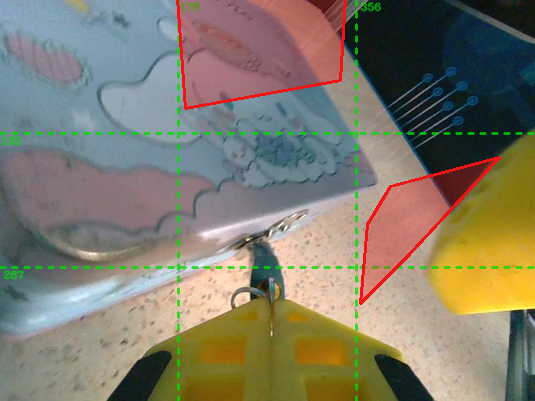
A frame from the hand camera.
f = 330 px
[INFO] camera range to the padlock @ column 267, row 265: 109 mm
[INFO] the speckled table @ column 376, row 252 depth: 311 mm
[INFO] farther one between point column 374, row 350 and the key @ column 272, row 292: the key @ column 272, row 292
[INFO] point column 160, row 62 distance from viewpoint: 102 mm
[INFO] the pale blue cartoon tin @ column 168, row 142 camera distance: 87 mm
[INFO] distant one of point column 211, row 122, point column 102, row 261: point column 211, row 122
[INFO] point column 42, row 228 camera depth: 58 mm
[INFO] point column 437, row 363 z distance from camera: 282 mm
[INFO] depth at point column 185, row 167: 86 mm
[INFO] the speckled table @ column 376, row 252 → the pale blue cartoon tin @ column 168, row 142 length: 267 mm
